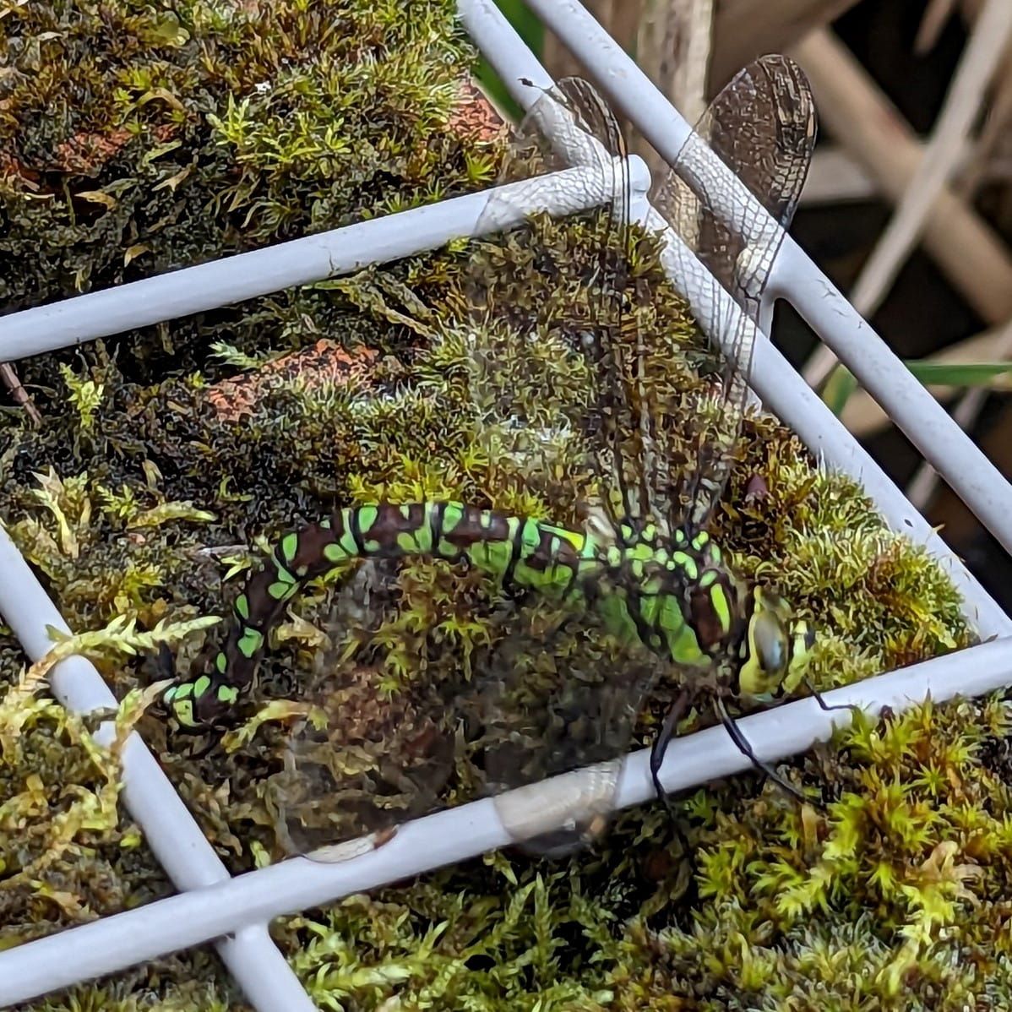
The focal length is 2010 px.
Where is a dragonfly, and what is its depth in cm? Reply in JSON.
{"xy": [613, 493], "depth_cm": 19.0}
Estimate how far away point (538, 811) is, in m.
0.165
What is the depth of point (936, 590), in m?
0.182
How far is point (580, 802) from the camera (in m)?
0.166
